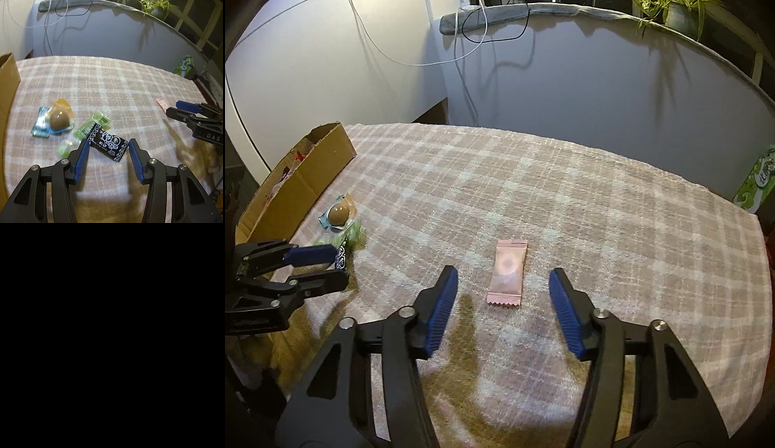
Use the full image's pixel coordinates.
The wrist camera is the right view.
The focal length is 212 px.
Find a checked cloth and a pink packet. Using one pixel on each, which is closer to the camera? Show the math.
Checked cloth: pixel (603, 213), depth ≈ 16.2 cm
Pink packet: pixel (509, 272), depth ≈ 13.9 cm
Compare the depths: 13.9 < 16.2
Closer: pink packet
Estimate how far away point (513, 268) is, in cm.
14.0
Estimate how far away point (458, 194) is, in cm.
19.0
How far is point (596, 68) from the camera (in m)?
0.409
